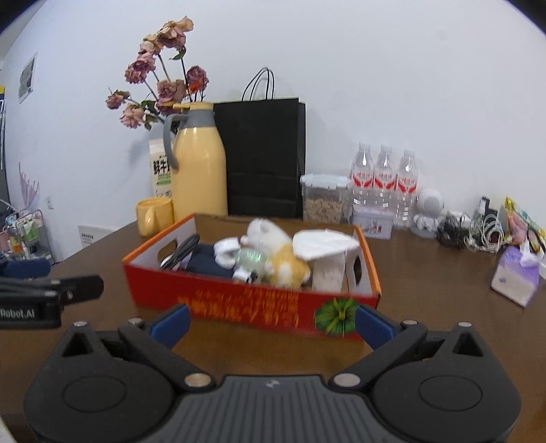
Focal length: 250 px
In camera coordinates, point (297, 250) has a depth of 34 cm.
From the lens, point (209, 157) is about 54 cm away.
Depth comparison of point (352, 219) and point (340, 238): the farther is point (352, 219).
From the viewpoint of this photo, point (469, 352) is 6 cm away.
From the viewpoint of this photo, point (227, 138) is 64 cm away.
